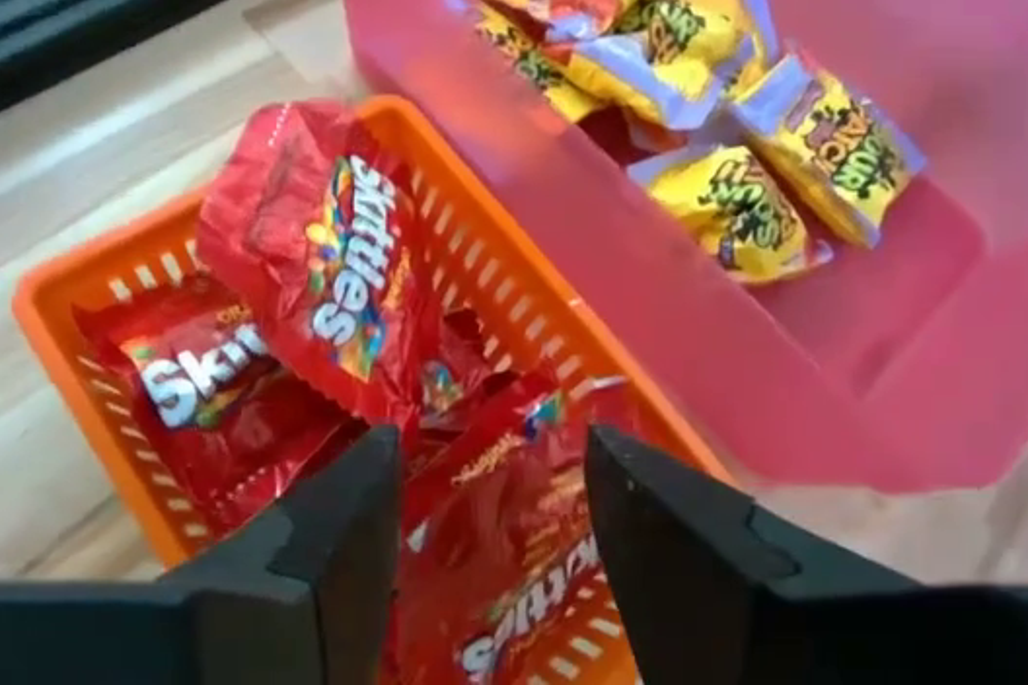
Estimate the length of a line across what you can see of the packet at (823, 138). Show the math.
True span ≈ 6.8 cm
Edges: (764, 79), (889, 204)
Span in pixels = √((889 - 764)² + (204 - 79)²) = 177 px
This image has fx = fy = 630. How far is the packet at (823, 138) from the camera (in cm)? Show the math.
Distance = focal length · true span / span in pixels = 630 · 6.8 / 177 = 24.2 cm
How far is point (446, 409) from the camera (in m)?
0.169
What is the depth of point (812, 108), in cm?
24.7
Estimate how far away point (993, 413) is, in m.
0.168
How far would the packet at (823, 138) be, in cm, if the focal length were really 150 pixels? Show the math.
Distance = focal length · true span / span in pixels = 150 · 6.8 / 177 = 5.8 cm
